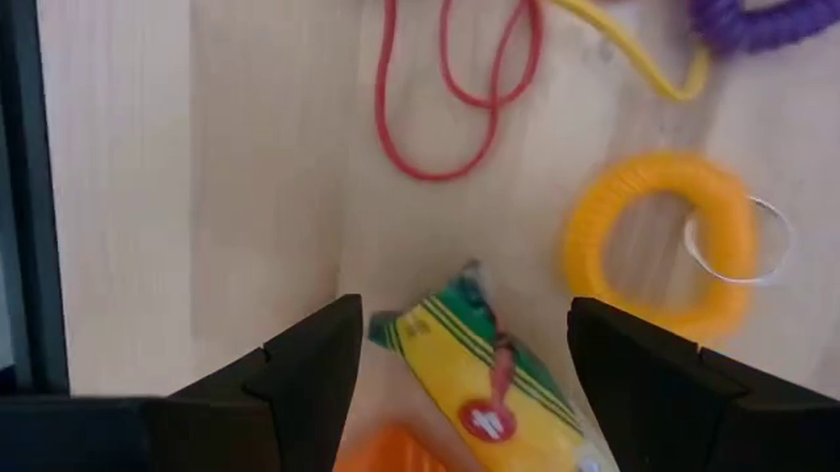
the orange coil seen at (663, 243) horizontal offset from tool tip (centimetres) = right: 5.2
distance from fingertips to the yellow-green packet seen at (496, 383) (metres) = 0.020
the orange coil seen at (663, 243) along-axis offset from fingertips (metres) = 0.007
